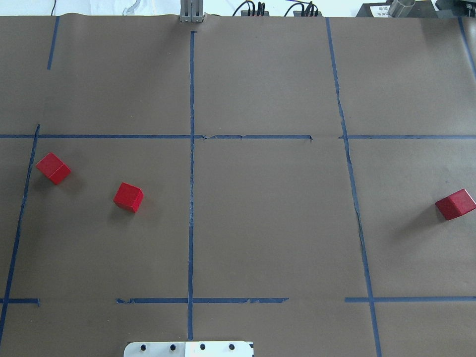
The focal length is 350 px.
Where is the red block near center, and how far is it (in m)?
(128, 197), 0.788 m
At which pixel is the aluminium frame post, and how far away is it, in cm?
(191, 11), 98.9 cm
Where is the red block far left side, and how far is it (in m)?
(57, 171), 0.807 m
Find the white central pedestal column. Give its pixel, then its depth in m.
(147, 348), 0.711 m
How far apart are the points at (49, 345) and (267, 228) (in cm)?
53.3
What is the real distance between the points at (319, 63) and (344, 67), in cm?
7.2
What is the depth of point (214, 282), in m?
0.771
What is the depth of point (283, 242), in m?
0.803
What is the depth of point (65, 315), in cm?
74.1
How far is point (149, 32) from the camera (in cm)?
102.1
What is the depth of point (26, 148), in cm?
88.7
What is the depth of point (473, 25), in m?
1.031
